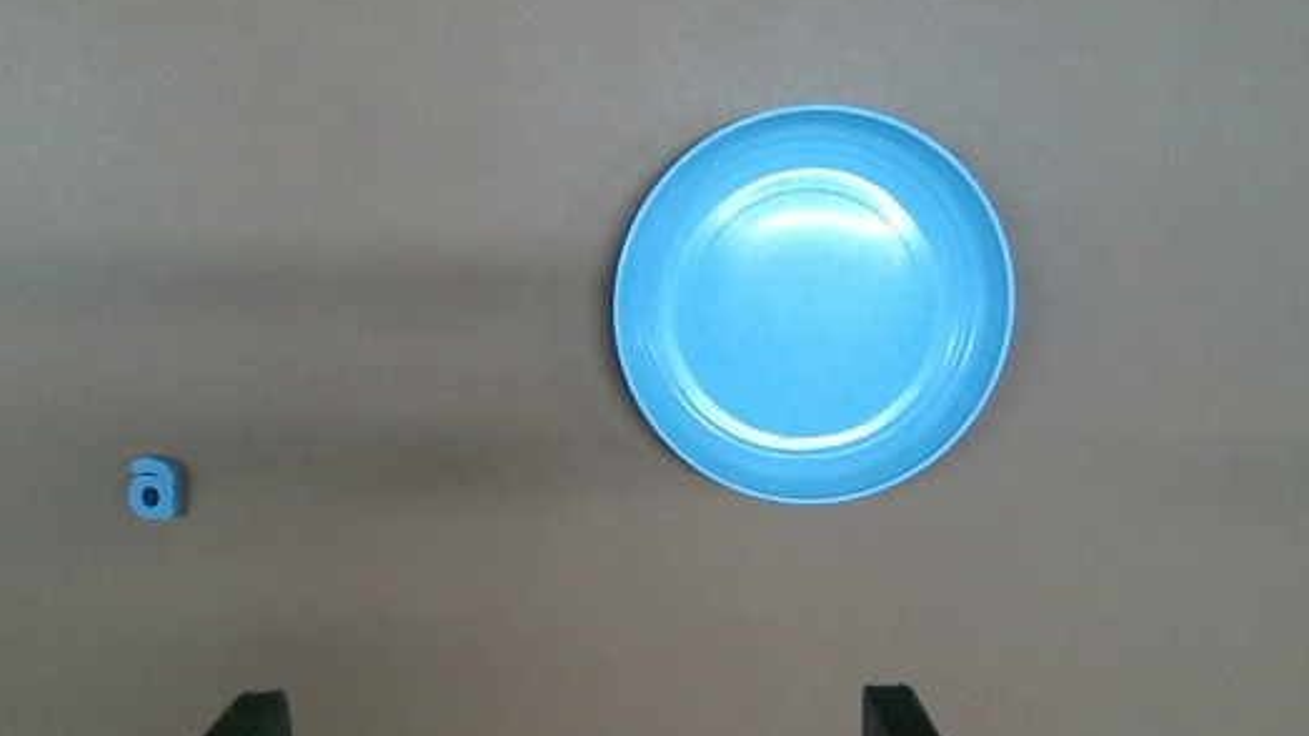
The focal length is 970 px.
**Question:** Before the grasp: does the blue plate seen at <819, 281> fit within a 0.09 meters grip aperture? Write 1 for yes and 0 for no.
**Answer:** 0

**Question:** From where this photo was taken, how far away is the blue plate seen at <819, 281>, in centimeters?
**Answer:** approx. 49.1 centimeters

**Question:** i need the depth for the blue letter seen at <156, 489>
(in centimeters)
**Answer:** approx. 50.6 centimeters

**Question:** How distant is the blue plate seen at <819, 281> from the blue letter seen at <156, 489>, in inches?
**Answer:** approx. 14.2 inches

